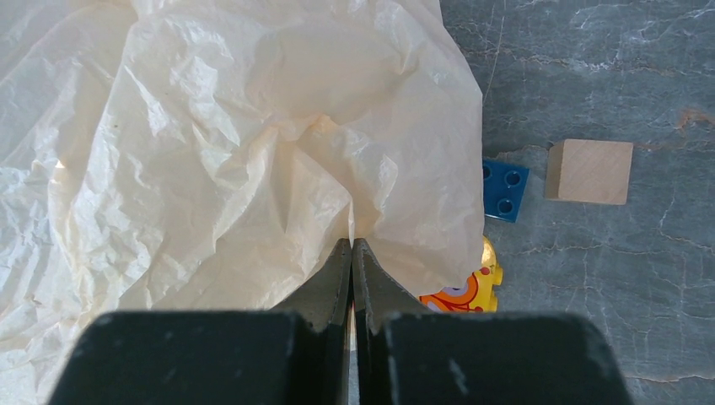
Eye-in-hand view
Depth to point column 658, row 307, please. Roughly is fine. Somewhere near 19 cm.
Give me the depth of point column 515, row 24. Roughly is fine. Somewhere near 21 cm.
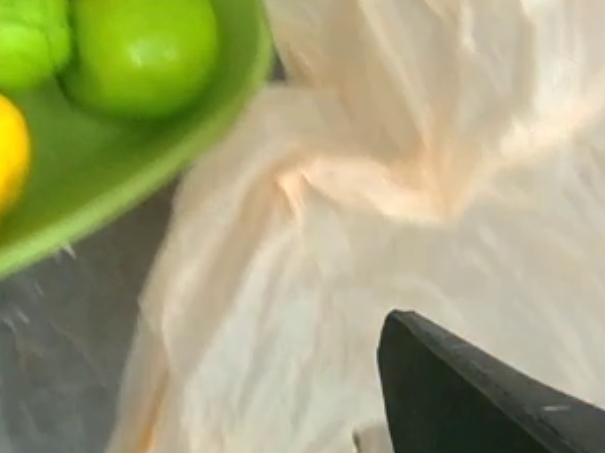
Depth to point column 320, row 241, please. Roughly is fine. Somewhere near 37 cm.
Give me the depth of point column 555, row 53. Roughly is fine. Somewhere near 35 cm.
